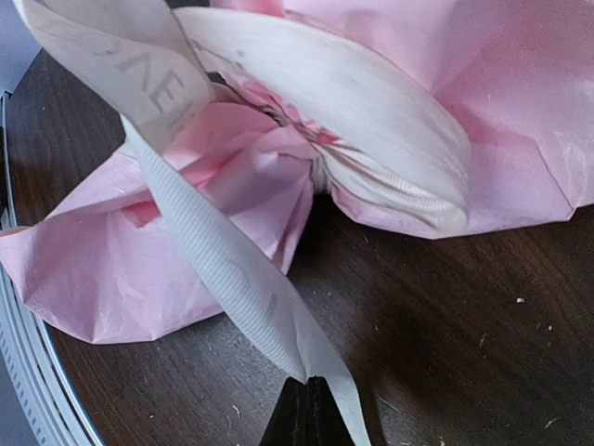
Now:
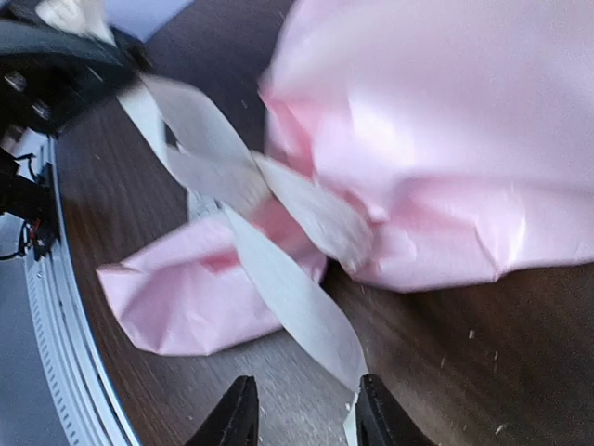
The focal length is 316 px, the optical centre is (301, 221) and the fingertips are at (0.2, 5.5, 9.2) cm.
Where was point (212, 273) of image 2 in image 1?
[139, 227]
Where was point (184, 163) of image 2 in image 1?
[44, 25]
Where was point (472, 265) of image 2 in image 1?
[538, 200]
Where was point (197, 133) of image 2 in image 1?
out of view
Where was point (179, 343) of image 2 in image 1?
[115, 327]
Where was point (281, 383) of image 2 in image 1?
[257, 374]
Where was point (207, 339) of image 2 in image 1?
[150, 320]
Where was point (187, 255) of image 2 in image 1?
[102, 202]
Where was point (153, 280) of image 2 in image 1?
[61, 242]
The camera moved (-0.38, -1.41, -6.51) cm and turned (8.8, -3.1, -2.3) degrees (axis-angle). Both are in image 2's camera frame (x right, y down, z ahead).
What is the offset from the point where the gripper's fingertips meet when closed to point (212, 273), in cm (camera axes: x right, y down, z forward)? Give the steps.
In image 1: (139, 227)
Lens distortion: too large to triangulate
Estimated depth: about 16.9 cm
Right of the camera: about -5.0 cm
Down from the camera: about 2.9 cm
Offset = (right, down, depth) - fingertips = (-5.0, 2.9, 16.9) - (0.2, 5.5, 9.2) = (-5.2, -2.6, 7.7) cm
If I closed now, would that point be between the fingertips? no
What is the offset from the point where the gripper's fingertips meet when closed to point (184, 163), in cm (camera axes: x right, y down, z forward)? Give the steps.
In image 1: (44, 25)
Lens distortion: too large to triangulate
Estimated depth: about 11.8 cm
Right of the camera: about -4.7 cm
Down from the camera: about -2.3 cm
Offset = (right, down, depth) - fingertips = (-4.7, -2.3, 11.8) - (0.2, 5.5, 9.2) = (-4.9, -7.8, 2.6) cm
If I closed now, would that point be between the fingertips? no
